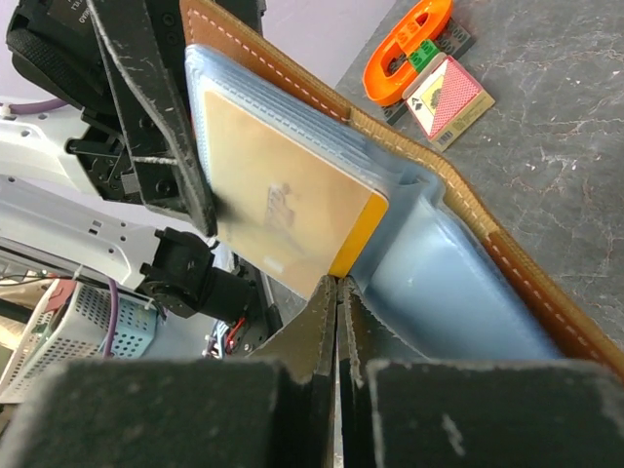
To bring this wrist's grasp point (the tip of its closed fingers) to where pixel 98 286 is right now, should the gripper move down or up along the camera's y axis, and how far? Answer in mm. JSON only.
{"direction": "down", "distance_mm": 83}

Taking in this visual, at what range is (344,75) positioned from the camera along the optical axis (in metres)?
0.69

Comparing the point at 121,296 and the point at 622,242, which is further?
the point at 121,296

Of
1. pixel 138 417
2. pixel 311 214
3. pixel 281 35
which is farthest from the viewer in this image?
pixel 281 35

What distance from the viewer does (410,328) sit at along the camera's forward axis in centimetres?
12.0

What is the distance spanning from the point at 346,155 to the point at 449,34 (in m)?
0.44

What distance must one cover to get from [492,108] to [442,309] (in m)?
0.32

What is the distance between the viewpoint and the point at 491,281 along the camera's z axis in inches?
3.79

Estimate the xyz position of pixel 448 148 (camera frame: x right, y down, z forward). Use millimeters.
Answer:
(131, -81, 392)

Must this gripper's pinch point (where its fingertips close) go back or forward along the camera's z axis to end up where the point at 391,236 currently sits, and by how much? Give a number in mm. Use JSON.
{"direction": "back", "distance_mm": 38}

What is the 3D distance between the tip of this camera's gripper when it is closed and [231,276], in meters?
0.42

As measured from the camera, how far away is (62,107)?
333 mm

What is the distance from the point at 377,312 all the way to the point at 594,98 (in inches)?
10.58

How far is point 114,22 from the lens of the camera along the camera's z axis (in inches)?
6.86

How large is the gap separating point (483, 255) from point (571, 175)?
0.23m

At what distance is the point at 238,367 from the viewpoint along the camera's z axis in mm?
35

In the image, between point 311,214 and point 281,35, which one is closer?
point 311,214

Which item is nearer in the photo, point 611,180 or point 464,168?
point 611,180

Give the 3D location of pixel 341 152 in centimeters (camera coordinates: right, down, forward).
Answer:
(0.8, -2.0, 10.4)

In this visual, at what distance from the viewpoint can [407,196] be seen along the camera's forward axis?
10.2 cm

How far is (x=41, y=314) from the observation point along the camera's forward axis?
0.97m

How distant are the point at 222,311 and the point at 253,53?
0.47 meters

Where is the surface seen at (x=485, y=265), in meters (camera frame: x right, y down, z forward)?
(0.041, 0.007, 0.097)

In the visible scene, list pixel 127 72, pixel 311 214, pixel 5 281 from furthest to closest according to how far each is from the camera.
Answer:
pixel 5 281
pixel 127 72
pixel 311 214

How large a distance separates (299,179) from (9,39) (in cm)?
22.8

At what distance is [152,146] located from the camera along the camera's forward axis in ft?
0.65

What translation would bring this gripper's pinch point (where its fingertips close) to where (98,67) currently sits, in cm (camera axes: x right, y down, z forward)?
(-13.5, -11.6, 11.0)
